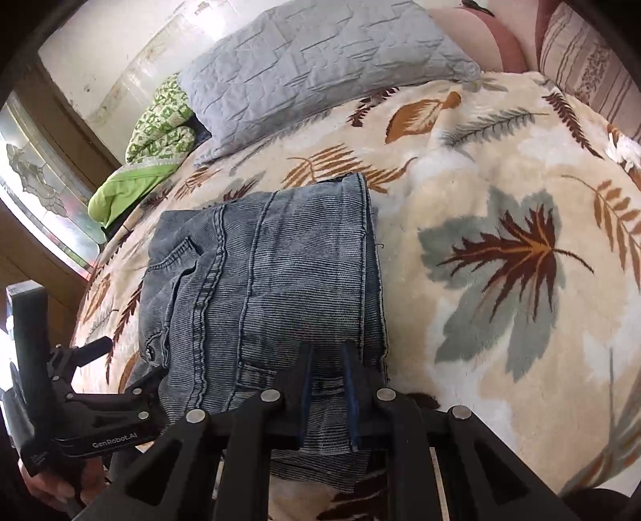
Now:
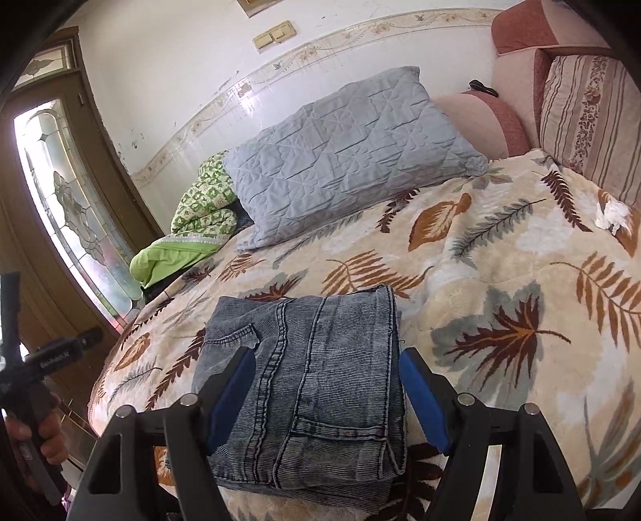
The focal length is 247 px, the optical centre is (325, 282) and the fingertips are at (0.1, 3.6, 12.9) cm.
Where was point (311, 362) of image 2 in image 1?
[254, 280]
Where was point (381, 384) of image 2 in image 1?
[352, 312]
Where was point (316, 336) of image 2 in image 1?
[260, 243]
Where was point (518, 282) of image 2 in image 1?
[526, 188]
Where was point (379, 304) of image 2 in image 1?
[348, 195]
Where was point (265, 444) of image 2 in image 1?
[206, 402]
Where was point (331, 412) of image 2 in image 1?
[286, 354]
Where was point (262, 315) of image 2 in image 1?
[199, 224]
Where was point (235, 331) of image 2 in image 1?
[173, 250]
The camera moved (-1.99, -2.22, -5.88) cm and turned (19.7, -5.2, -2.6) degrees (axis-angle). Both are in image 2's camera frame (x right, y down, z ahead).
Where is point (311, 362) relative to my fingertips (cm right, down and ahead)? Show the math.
Same point in image 1: (254, 280)
Lens distortion: small
Without the rotation = (254, 280) rotated by (-19.7, 5.2, 2.6) degrees = (273, 364)
Shift in x = 273 − 311 = -38 px
Pixels from centre = 273 − 325 = -52 px
Depth = (focal length × move right − pixels from centre × move ahead) ÷ shift = (247 × (-1.99) − (-52) × (-5.88)) ÷ (-38) = (-491.53 − 305.76) ÷ (-38) = -797.29 ÷ (-38) = 21.0 cm
Right of the camera ≈ -1.2 cm
Down from the camera ≈ 7.0 cm
From the fingertips = (right, down, depth) − fingertips = (-1.2, 7.0, 21.0) − (0.1, 3.6, 12.9) = (-1.3, 3.4, 8.1) cm
Would the fingertips close on that exact spot? no
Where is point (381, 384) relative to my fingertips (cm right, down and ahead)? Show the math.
Same point in image 1: (352, 312)
Lens distortion: too large to triangulate
Depth by eye ≈ 17.1 cm
Right of the camera ≈ 4.2 cm
Down from the camera ≈ 7.6 cm
From the fingertips = (right, down, depth) − fingertips = (4.2, 7.6, 17.1) − (0.1, 3.6, 12.9) = (4.1, 4.0, 4.2) cm
Would the fingertips close on that exact spot? no
